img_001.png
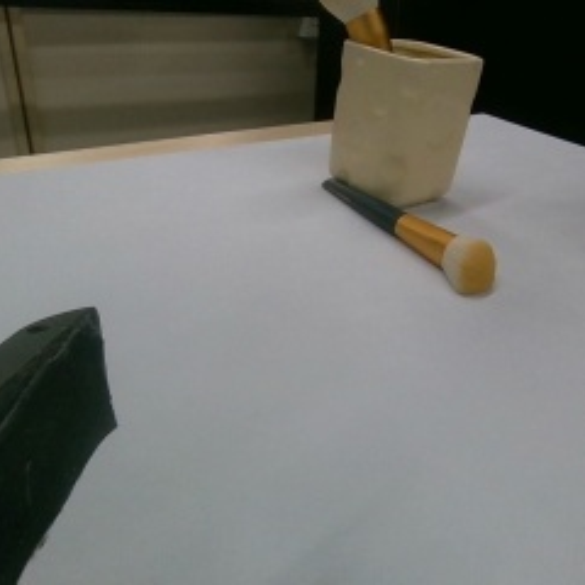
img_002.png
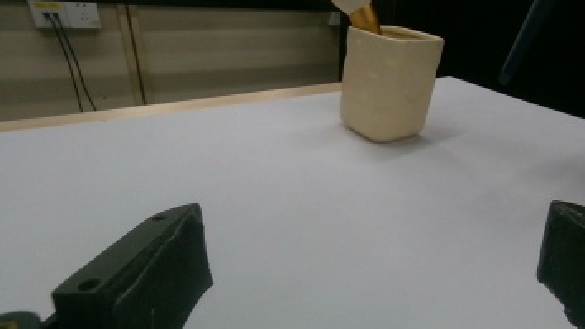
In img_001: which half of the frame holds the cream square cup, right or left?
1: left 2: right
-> 2
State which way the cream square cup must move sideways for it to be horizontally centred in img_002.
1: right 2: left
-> 2
